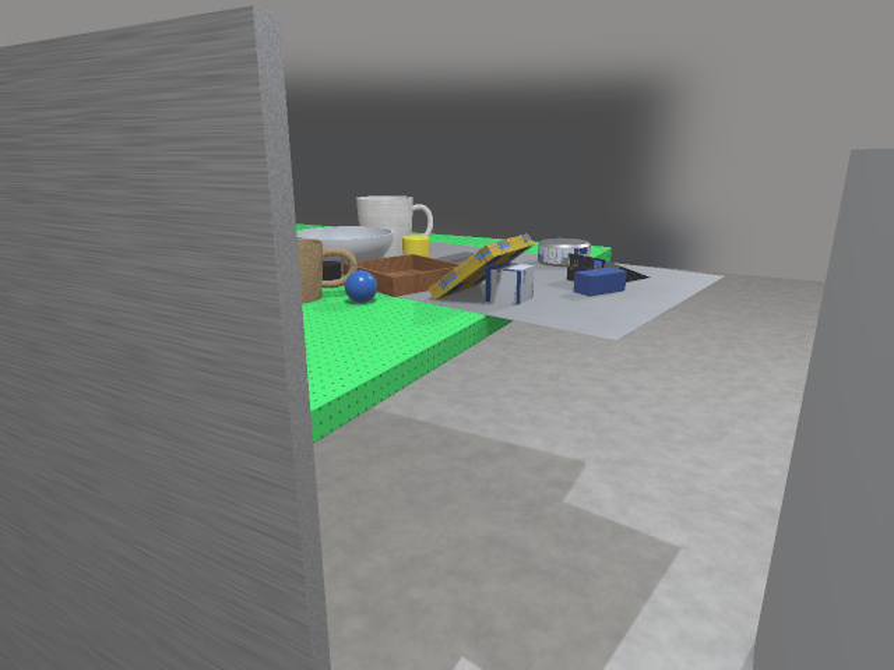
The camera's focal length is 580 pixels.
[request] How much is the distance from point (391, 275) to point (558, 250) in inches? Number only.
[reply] 10.7
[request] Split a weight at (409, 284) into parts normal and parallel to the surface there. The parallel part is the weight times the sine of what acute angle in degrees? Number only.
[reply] 90
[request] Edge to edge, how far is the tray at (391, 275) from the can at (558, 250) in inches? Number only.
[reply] 7.4
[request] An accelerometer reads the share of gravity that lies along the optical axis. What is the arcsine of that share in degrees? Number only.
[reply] 17
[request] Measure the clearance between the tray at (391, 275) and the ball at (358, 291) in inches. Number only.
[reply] 1.0
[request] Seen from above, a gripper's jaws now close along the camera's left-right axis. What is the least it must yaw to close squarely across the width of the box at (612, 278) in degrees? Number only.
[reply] 60
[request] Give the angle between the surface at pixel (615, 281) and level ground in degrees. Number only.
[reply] 89
